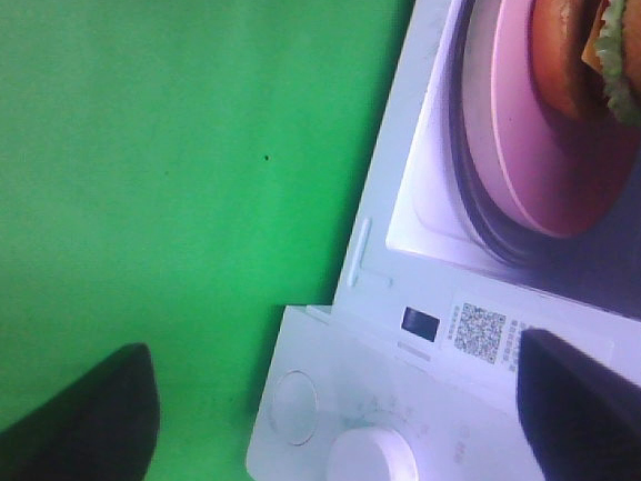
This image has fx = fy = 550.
**Question:** Taking depth into account, what's the distance between the spot at 259,32 and the spot at 421,380, in metres?
**Answer:** 0.184 metres

**Question:** Checking: how far is the spot at 252,340 from the spot at 203,197, in metres?
**Answer:** 0.091 metres

**Question:** Give the depth of the spot at 351,468 relative to the camera. In metres, please.
**Answer:** 0.229 metres

